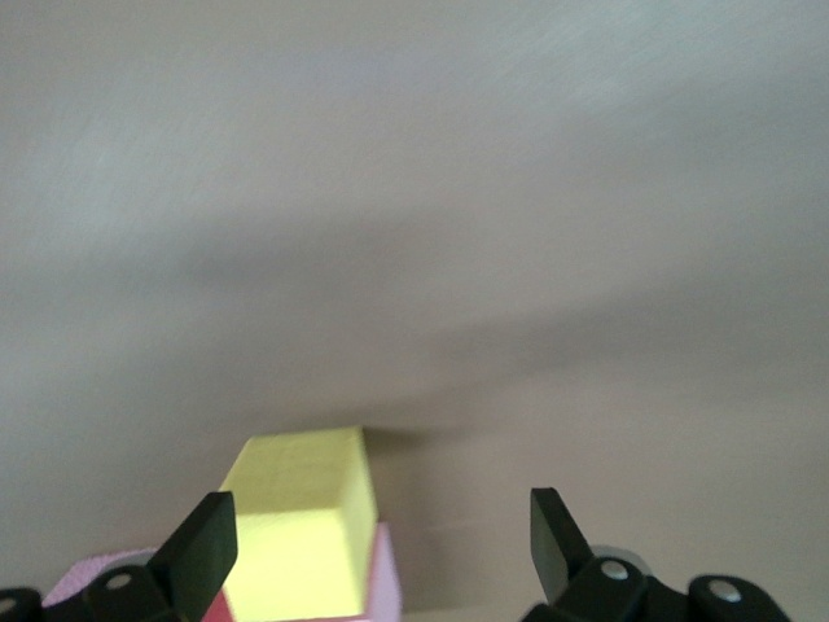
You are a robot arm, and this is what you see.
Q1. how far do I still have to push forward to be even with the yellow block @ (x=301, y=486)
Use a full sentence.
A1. The forward distance from the fingertips along the tool axis to the yellow block @ (x=301, y=486) is 5.2 centimeters.

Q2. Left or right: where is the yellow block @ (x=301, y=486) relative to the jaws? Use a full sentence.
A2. Relative to the gripper, the yellow block @ (x=301, y=486) is on the left.

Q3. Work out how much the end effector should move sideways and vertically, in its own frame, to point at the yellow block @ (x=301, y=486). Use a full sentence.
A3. In the gripper's own frame, pointing the fingers straight at the yellow block @ (x=301, y=486) calls for a shift of 3.9 centimeters to the left and 2.2 centimeters down.

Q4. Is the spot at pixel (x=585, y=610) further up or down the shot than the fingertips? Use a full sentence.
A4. The spot at pixel (x=585, y=610) is further down in the shot.

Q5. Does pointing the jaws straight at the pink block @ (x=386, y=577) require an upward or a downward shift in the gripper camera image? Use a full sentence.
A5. Seen from the hand camera, aiming at the pink block @ (x=386, y=577) calls for a shift down.

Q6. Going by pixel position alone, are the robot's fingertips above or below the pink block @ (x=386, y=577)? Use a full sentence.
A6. In the photo, the robot's fingertips are above the pink block @ (x=386, y=577).

